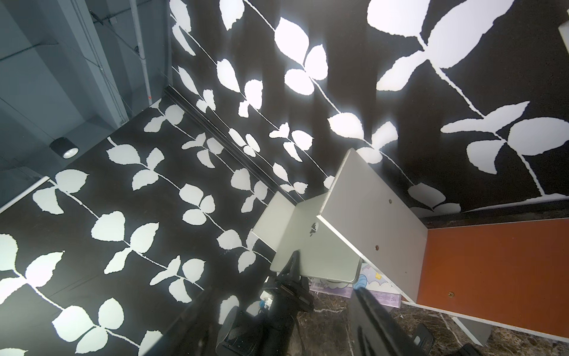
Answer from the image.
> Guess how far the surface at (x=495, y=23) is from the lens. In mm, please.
About 283 mm.
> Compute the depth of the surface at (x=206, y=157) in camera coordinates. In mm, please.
About 851 mm.
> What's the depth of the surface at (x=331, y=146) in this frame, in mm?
About 603 mm.
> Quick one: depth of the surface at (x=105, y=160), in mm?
About 690 mm.
